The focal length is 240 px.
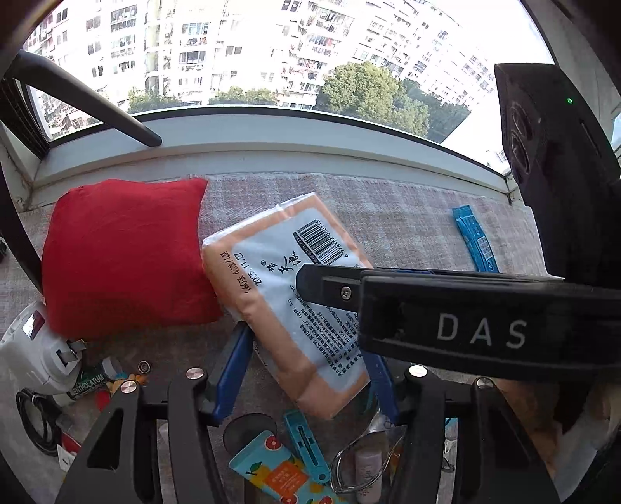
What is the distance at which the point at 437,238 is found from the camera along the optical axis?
0.237 m

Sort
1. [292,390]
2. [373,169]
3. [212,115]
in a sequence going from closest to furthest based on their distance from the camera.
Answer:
1. [292,390]
2. [212,115]
3. [373,169]

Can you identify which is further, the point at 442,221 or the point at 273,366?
the point at 442,221

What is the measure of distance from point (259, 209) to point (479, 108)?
0.373 m

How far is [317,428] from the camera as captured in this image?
13.0cm

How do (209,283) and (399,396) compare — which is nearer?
(399,396)

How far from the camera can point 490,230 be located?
0.301m

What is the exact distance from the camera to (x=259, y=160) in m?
0.195

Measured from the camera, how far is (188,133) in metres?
0.171

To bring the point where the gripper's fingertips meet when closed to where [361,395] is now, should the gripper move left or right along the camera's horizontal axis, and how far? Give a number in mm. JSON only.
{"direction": "right", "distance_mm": 39}

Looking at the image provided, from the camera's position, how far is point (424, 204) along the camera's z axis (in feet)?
0.823

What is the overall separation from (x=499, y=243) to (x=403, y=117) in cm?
25.6

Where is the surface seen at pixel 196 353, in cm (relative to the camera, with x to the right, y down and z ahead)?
(-6.7, 5.5, 12.6)

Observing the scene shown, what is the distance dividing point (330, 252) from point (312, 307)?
0.032 metres

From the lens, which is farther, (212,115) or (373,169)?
(373,169)

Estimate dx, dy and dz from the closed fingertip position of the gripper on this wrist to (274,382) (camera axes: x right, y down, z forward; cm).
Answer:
(-2.0, 3.9, 0.4)

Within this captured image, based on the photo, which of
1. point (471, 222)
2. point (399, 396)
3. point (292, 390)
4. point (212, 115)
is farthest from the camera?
point (471, 222)

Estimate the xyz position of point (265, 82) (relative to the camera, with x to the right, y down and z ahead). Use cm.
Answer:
(-4.0, -17.4, 17.9)

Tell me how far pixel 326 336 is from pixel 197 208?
10.1cm

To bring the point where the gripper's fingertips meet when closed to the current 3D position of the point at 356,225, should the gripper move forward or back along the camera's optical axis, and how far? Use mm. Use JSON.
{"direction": "forward", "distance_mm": 71}

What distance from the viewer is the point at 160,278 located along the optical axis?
103mm

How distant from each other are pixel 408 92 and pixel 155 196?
0.290 metres

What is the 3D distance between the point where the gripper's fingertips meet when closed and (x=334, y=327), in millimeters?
20

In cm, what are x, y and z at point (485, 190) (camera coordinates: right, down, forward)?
(35.1, -14.3, 35.6)

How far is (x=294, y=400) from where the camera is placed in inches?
4.14

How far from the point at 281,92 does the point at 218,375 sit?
24.3 cm

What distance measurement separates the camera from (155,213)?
0.109m
